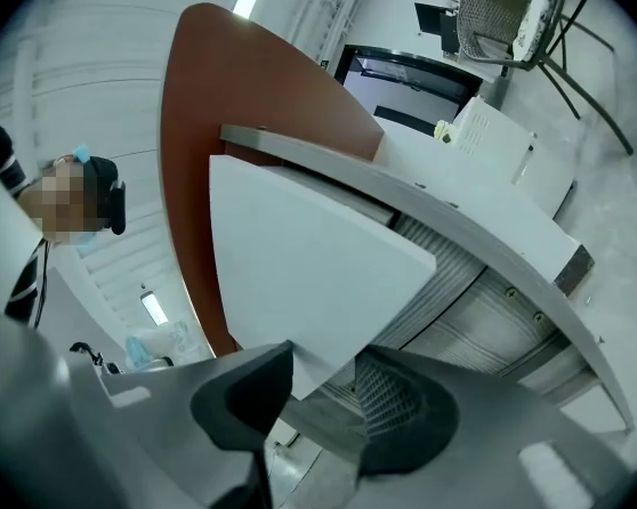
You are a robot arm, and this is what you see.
**Question:** Figure out the depth difference between point <234, 196> and the closer point <467, 273>
**Answer:** 2.2 centimetres

**Question:** Figure out the depth difference between point <328, 115> and the closer point <273, 295>
**Answer:** 8.8 centimetres

**Question:** Figure out the depth difference between point <460, 148> and the closer point <368, 232>
**Answer:** 38.8 centimetres

**Question:** Judge whether point <348, 356> lies more than 5.1 centimetres away from the camera. Return a boolean.
**Answer:** True

**Question:** Tell me how far it is between point <328, 115> and point <467, 273>.
**Answer:** 23.2 centimetres

